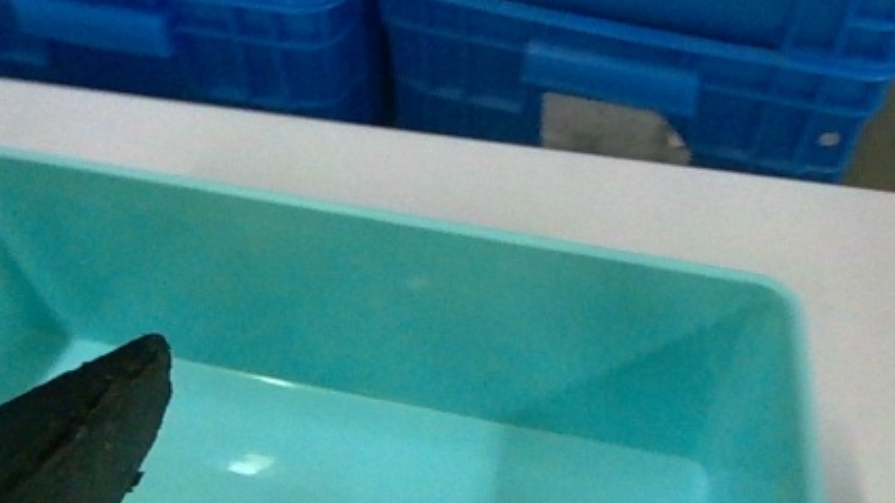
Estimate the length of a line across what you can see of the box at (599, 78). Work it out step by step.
Real span ~ 30.9 cm
Endpoints: (392, 53), (875, 113)
Apparent span = sqrt((875 - 392)**2 + (113 - 53)**2) = 487 px
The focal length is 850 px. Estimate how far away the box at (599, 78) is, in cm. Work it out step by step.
Distance = focal length * real span / apparent span = 850 * 30.9 / 487 = 53.9 cm
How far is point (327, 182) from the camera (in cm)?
40.8
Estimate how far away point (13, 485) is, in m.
0.073
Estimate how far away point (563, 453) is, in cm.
31.1
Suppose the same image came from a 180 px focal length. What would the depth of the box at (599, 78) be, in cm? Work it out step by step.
Distance = focal length * real span / apparent span = 180 * 30.9 / 487 = 11.4 cm
